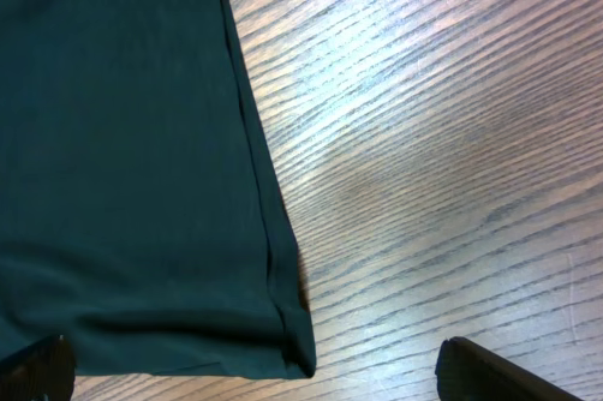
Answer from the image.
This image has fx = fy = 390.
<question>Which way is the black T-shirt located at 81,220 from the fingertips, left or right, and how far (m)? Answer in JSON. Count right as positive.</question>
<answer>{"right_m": -0.136}</answer>
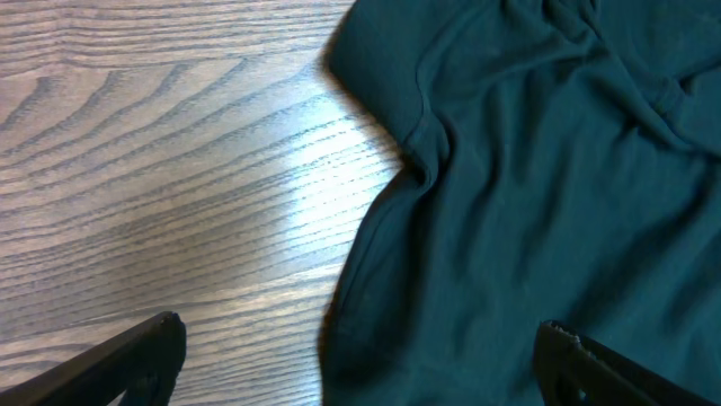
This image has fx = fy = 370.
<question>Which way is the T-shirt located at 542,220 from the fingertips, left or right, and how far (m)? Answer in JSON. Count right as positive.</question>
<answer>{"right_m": 0.118}</answer>
